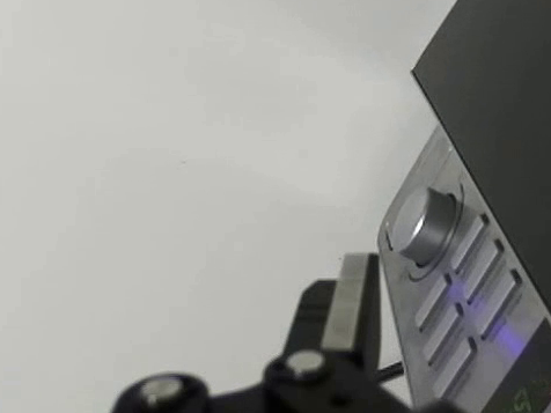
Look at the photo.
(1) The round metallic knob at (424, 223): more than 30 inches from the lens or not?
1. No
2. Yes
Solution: 1.
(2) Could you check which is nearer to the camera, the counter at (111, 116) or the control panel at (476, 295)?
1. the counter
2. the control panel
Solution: 2.
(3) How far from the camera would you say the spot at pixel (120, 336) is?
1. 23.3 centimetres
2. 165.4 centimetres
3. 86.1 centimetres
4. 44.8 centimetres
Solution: 4.
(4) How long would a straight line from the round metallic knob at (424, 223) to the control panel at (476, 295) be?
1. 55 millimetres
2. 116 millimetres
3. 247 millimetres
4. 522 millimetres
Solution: 1.
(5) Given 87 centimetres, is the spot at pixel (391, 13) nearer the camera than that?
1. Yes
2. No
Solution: 1.
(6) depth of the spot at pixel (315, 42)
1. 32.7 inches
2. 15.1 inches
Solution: 2.
